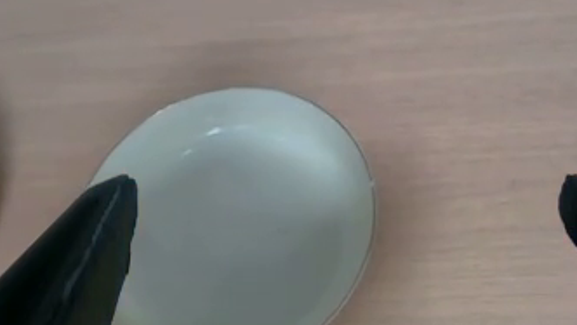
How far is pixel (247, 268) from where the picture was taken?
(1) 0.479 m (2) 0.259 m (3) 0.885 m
(2)
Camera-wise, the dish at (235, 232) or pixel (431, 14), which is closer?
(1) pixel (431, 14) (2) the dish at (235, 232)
(2)
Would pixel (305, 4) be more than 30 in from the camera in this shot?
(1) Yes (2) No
(2)
